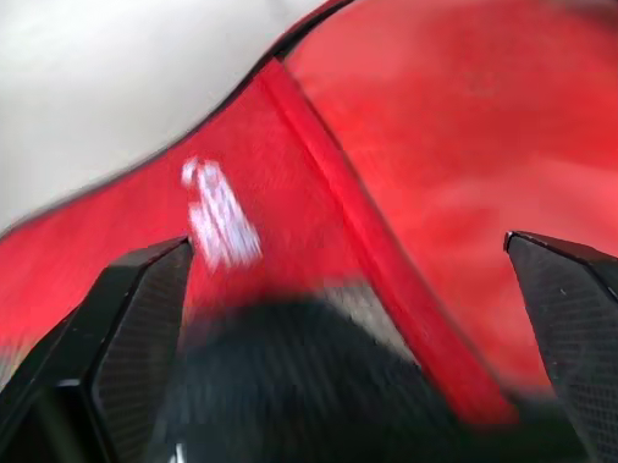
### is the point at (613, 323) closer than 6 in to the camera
yes

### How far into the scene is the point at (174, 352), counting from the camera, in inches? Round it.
4 in, roughly.

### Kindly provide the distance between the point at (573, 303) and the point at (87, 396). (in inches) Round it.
It comes to 3 in.

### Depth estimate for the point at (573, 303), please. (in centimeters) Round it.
About 8 cm from the camera.

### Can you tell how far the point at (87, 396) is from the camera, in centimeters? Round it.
The point at (87, 396) sits about 6 cm away.

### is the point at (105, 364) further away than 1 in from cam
yes

